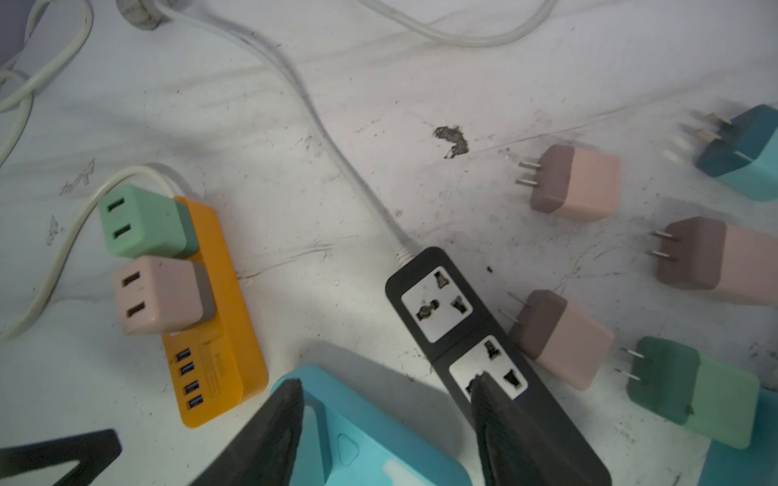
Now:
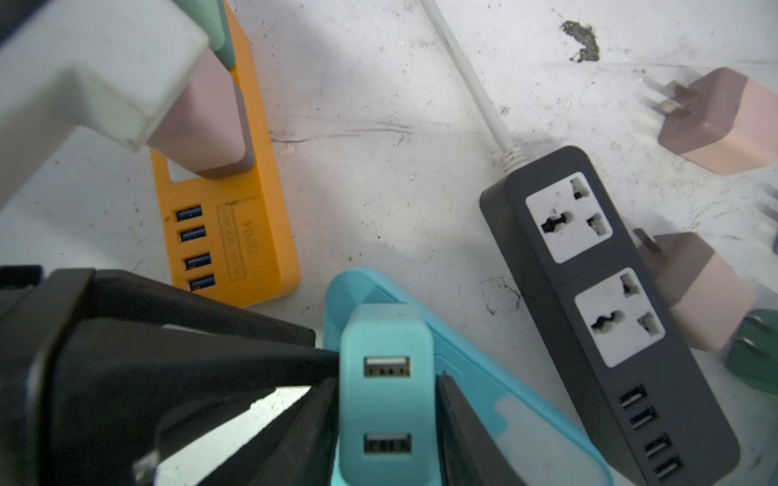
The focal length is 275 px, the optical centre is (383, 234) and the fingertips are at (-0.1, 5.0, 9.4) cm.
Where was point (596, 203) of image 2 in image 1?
[456, 288]
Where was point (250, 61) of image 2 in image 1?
[216, 228]
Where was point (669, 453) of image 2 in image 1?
out of view
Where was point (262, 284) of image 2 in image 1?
[230, 396]
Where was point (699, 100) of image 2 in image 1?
[544, 173]
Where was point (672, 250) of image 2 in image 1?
[533, 308]
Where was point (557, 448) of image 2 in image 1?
out of view
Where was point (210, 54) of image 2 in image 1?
[168, 263]
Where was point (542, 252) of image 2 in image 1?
[419, 336]
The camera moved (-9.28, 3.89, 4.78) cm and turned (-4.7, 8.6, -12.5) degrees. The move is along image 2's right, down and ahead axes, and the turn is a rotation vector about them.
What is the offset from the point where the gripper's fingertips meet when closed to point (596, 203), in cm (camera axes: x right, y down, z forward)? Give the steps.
In image 1: (456, 288)
Lens distortion: small
Corrected for the turn = (456, 288) rotated by (4.7, -8.6, 12.5) degrees = (402, 273)
Disparity in x = 402 - 596 = -194 px
Pixels from centre = 402 - 383 = 19 px
Depth = (focal length * move right - pixels from centre * move ahead) / disparity = (275 * (-9.28) - 19 * 4.78) / (-194) = (-2552 - 90.82) / (-194) = -2642.82 / (-194) = 13.6 cm
Right of the camera = (x - centre x) * depth / focal length = (596 - 383) * 13.6 / 275 = 10.5 cm
Down from the camera = (y - centre y) * depth / focal length = (203 - 234) * 13.6 / 275 = -1.5 cm
From the fingertips = (right, down, depth) - fingertips = (10.5, -1.5, 13.6) - (-0.1, 5.0, 9.4) = (10.6, -6.5, 4.2) cm
Would the fingertips close on that exact spot? no
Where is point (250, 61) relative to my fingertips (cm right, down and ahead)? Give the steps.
In image 1: (216, 228)
Lens distortion: small, but non-square pixels can throw off triangulation
Estimated depth: about 16.3 cm
Right of the camera: about -7.9 cm
Down from the camera: about -9.6 cm
From the fingertips = (right, down, depth) - fingertips = (-7.9, -9.6, 16.3) - (-0.1, 5.0, 9.4) = (-7.8, -14.6, 6.9) cm
Would the fingertips close on that exact spot? no
